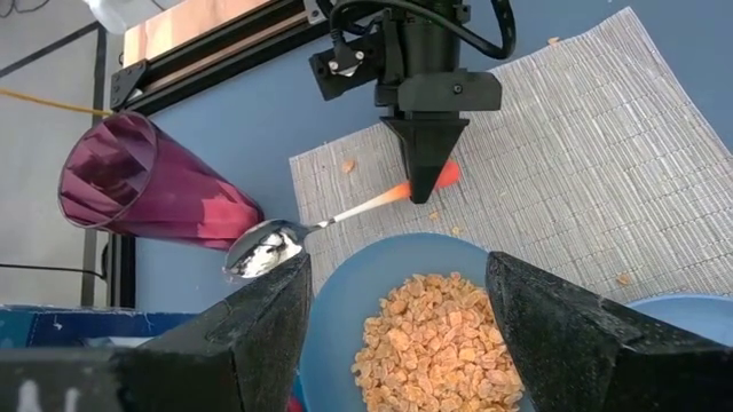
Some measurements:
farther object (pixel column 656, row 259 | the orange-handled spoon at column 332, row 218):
The orange-handled spoon at column 332, row 218.
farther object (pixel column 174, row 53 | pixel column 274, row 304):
Pixel column 174, row 53.
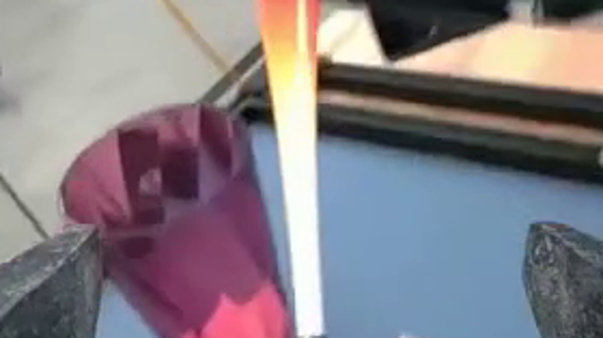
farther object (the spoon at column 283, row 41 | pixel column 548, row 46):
Pixel column 548, row 46.
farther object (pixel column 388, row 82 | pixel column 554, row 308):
Pixel column 388, row 82.
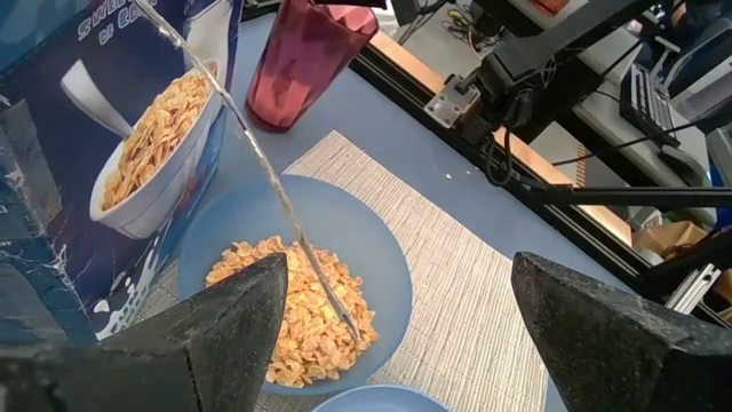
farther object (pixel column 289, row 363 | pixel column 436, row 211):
Pixel column 436, row 211.
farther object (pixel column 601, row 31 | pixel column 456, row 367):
Pixel column 601, row 31.
